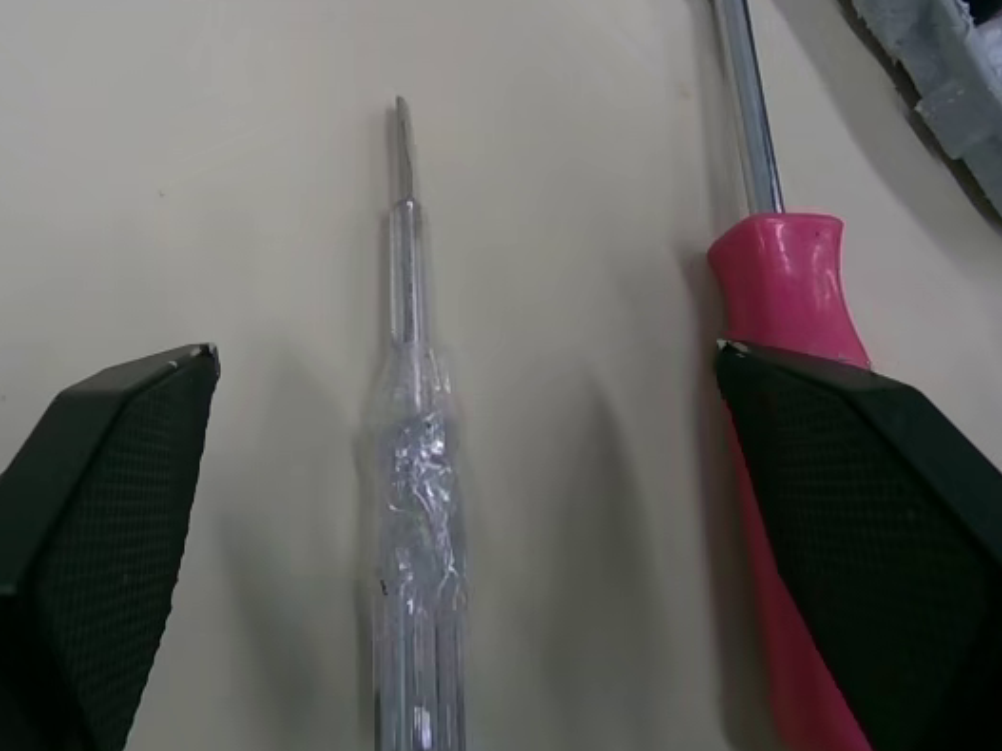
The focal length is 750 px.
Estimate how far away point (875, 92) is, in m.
0.147
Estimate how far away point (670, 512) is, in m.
0.122
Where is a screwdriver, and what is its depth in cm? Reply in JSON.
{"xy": [419, 571], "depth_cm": 11.4}
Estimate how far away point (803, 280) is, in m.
0.117
